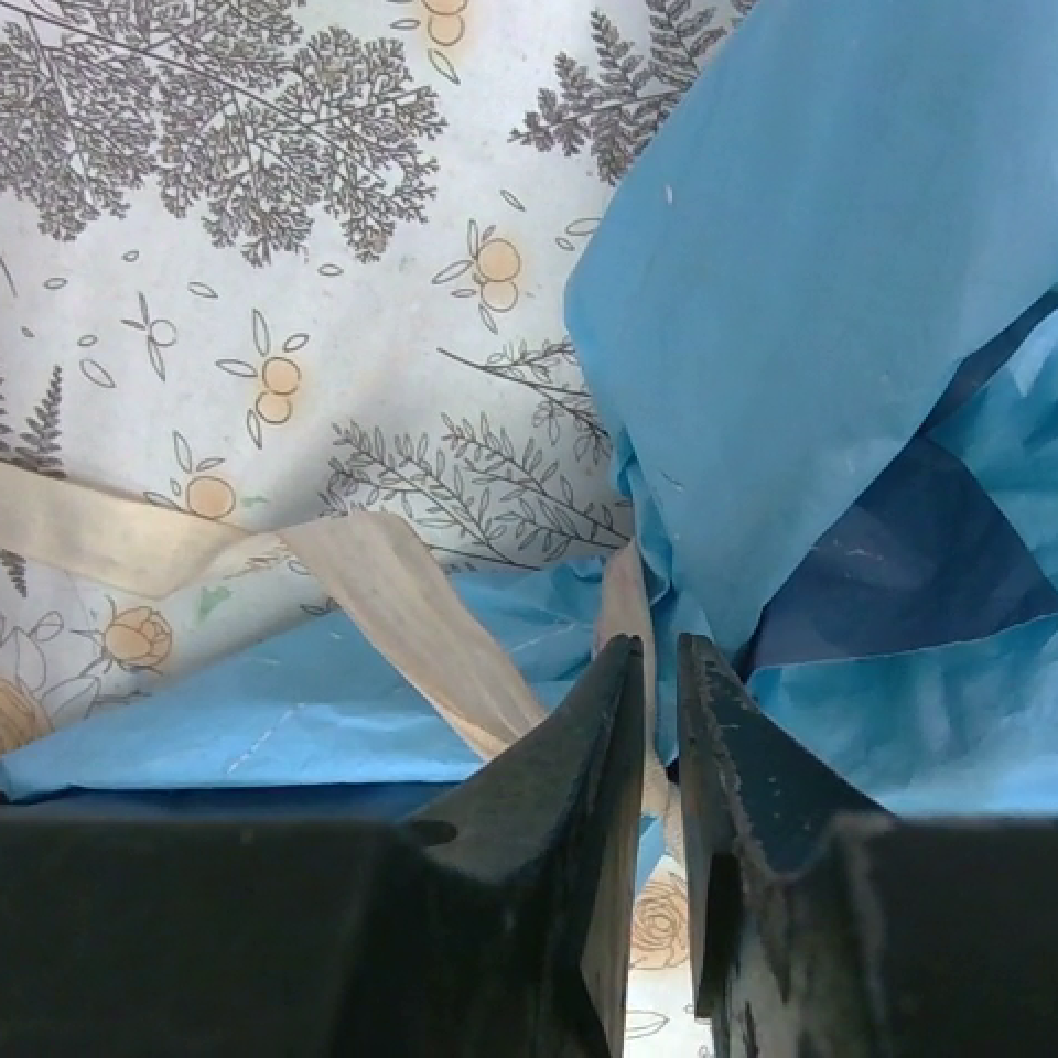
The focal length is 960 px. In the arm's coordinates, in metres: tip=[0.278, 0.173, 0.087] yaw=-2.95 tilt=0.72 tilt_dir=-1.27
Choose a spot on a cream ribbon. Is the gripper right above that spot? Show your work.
Cream ribbon: at (144, 549)
Spot straight below the gripper: (666, 637)
Gap right in the image ≈ -0.140 m
Gap up in the image ≈ 0.002 m
Image right, in the arm's axes = (cos(yaw), sin(yaw)) = (cos(-2.95), sin(-2.95)) = (-0.982, -0.190)
Image up, in the arm's axes = (-sin(yaw), cos(yaw)) = (0.190, -0.982)
Move = gap right · image right + gap up · image up = -0.140 · (-0.982, -0.190) + 0.002 · (0.190, -0.982) = (0.138, 0.025) m
New position = tip + move = (0.278, 0.173) + (0.138, 0.025) = (0.416, 0.198) m
Distance to move = √(0.138² + 0.025²) = 0.140 m
Lined up (within 0.02 m)? 0.140 ≥ 0.02, so no
